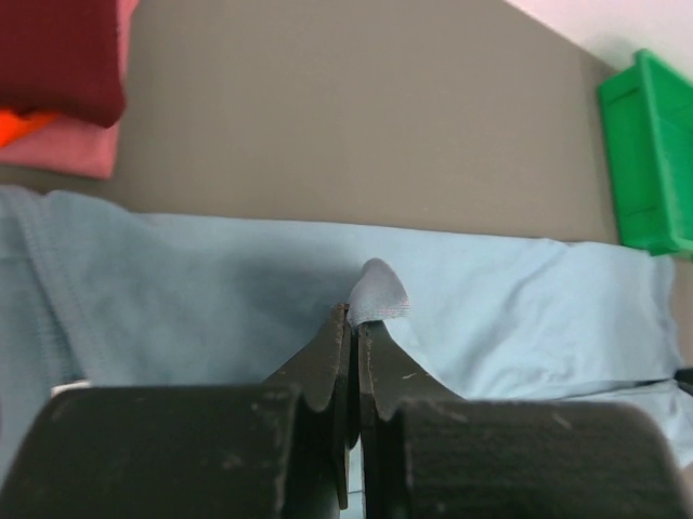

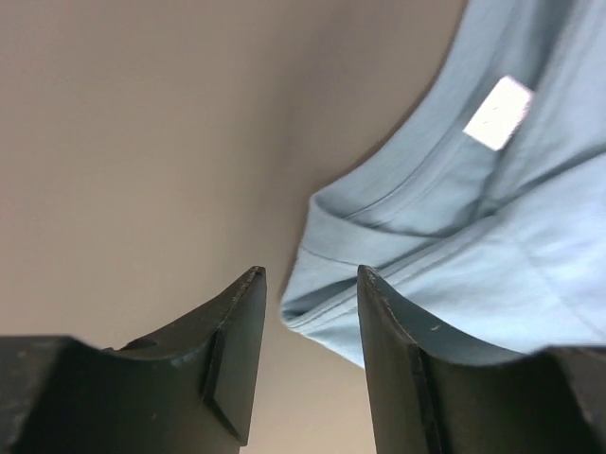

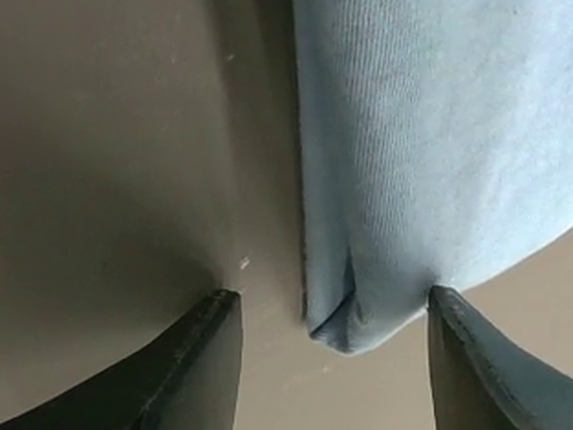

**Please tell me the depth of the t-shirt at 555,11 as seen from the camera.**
139mm

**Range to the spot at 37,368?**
130mm

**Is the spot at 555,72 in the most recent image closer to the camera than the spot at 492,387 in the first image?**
yep

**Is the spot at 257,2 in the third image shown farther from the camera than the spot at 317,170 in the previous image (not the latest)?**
nope

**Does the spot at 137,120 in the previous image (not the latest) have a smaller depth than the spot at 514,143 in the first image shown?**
yep

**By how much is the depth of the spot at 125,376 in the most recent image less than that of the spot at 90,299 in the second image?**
99mm

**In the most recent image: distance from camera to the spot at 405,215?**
138mm

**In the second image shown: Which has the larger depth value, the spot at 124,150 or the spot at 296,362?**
the spot at 296,362

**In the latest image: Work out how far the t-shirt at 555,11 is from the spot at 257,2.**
61mm

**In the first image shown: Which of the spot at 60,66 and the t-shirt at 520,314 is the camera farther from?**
the t-shirt at 520,314

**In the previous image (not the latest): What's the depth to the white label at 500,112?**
153mm

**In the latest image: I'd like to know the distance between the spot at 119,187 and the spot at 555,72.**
93mm

